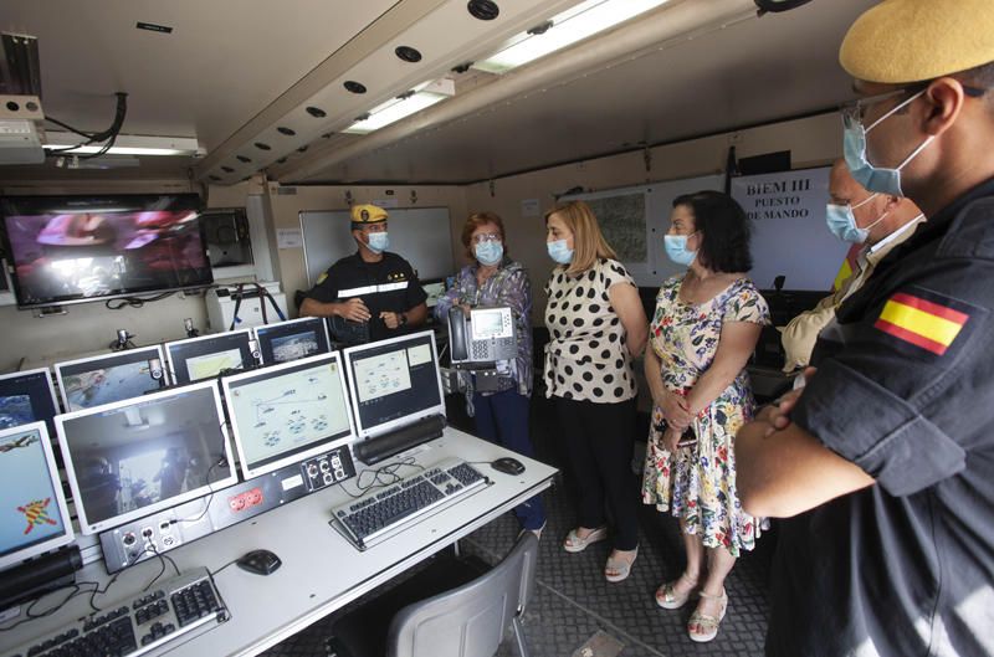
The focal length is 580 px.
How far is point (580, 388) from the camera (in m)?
1.964
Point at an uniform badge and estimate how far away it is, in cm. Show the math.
Position in the image: (923, 321)
Edge pixels: (880, 314), (964, 326)
Size in the image = sqrt((964 - 880)^2 + (326 - 314)^2) = 85 px
Physical size: about 10.1 cm
Depth = focal length * physical size / size in the image = 580 * 10.1 / 85 = 68.9 cm
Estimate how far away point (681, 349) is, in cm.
171.8
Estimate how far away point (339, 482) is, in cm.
171.6
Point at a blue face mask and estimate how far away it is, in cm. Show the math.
Position in the image: (862, 163)
Edge pixels: (872, 123), (879, 191)
Size in the image = sqrt((879 - 872)^2 + (191 - 123)^2) = 68 px
Physical size: about 10.4 cm
Depth = focal length * physical size / size in the image = 580 * 10.4 / 68 = 88.7 cm
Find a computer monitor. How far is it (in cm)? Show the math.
Position in the image: (144, 455)
Edge pixels: (70, 481), (224, 426)
Size in the image = sqrt((224 - 70)^2 + (481 - 426)^2) = 164 px
Physical size: about 39.7 cm
Depth = focal length * physical size / size in the image = 580 * 39.7 / 164 = 140.4 cm
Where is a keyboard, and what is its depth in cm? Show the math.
Position in the image: (405, 502)
Edge pixels: (338, 530), (477, 471)
Size in the image = sqrt((477 - 338)^2 + (530 - 471)^2) = 151 px
Physical size: about 40.9 cm
Depth = focal length * physical size / size in the image = 580 * 40.9 / 151 = 157.1 cm
